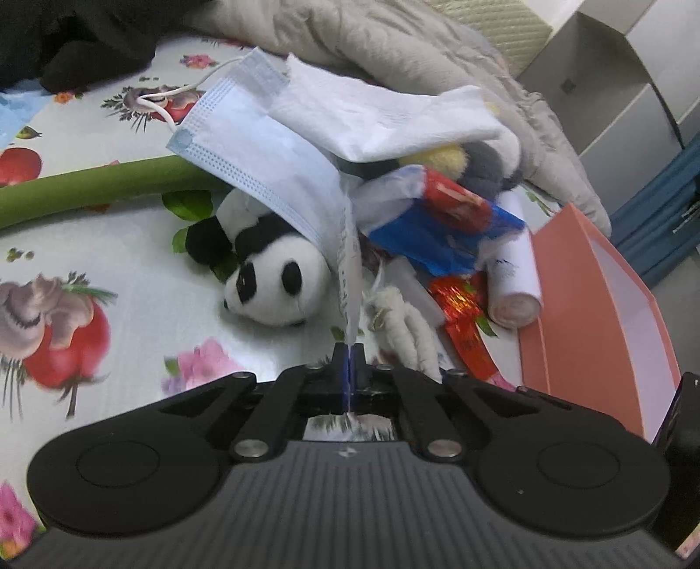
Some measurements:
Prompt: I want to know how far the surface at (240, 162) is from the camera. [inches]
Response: 6.5 in

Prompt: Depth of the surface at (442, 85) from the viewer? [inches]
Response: 18.9 in

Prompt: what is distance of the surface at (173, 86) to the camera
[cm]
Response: 28.9 cm

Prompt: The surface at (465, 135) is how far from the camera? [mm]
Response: 221 mm

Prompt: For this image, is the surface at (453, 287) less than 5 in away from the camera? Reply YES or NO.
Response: NO

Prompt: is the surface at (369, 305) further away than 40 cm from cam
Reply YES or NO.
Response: NO

